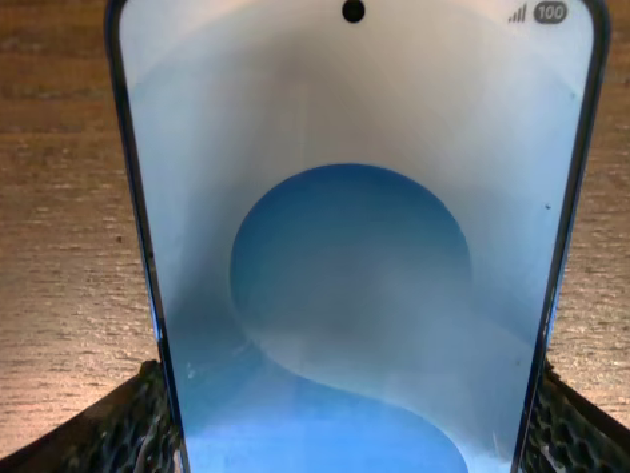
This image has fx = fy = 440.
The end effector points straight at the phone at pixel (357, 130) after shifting 1 mm to the right and 58 mm up.
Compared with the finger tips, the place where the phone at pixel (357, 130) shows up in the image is higher.
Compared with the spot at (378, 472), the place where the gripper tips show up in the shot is higher.
